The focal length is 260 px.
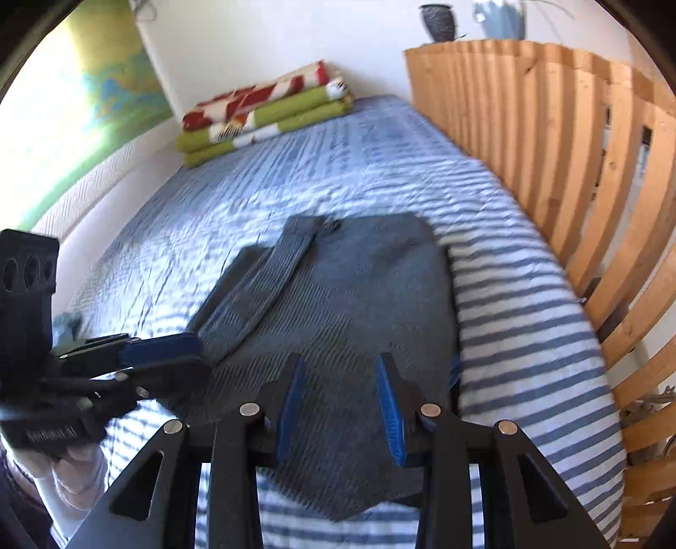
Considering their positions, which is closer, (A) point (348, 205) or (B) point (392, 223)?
(B) point (392, 223)

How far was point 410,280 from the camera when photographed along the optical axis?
203 mm

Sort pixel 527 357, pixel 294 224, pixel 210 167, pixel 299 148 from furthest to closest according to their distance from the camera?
1. pixel 210 167
2. pixel 299 148
3. pixel 294 224
4. pixel 527 357

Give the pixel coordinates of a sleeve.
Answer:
(71,485)

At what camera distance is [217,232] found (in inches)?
18.99

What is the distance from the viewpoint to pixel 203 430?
0.214ft

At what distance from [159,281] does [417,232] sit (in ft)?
1.58

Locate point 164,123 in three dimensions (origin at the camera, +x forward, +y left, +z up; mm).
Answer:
(1095, 1087, 1027)

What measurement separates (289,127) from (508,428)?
3.987 ft

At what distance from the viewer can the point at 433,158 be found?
48.3 centimetres

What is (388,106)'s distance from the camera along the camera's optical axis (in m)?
0.96

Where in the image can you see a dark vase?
(438, 22)

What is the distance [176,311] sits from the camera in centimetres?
35.4

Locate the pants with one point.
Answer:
[338,304]

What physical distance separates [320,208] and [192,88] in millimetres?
1579

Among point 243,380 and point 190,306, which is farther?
point 190,306

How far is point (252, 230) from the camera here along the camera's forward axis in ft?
1.46

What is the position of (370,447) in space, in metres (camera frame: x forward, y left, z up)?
(0.126, -0.018, -0.090)

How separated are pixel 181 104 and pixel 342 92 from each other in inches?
44.86

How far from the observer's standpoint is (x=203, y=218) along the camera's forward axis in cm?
56.8
